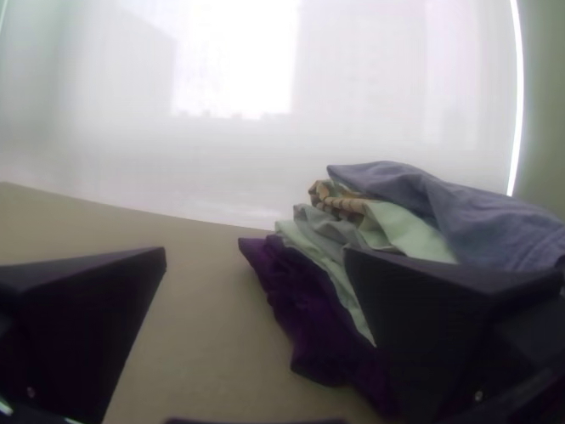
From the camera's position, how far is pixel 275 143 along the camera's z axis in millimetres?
648

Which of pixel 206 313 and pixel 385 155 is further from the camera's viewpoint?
pixel 385 155

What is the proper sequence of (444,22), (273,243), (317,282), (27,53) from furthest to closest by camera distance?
1. (27,53)
2. (444,22)
3. (273,243)
4. (317,282)

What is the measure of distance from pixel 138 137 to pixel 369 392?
0.73 metres

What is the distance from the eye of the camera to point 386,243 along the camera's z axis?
0.755 ft

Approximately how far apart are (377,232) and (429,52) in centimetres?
57.3

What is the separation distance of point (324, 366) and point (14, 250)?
469 mm

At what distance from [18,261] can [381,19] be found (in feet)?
2.81

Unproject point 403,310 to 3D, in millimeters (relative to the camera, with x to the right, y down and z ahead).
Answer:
(34, 28, 73)

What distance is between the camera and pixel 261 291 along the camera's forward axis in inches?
14.33

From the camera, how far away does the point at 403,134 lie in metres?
0.62

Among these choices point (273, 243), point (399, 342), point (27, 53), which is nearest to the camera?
point (399, 342)

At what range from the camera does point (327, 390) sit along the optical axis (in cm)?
21.7

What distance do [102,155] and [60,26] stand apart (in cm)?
48.7

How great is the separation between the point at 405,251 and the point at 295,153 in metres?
0.49

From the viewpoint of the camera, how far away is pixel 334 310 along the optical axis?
0.832 feet

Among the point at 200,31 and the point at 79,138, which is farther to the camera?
the point at 79,138

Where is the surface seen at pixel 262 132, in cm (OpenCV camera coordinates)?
(-4.5, -18.1, 64.4)

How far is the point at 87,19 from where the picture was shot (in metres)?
0.58

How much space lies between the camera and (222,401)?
19.5 cm

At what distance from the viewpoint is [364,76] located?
59.1 cm

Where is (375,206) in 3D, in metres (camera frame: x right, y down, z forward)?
(0.078, -0.003, 0.238)

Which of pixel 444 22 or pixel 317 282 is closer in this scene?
pixel 317 282
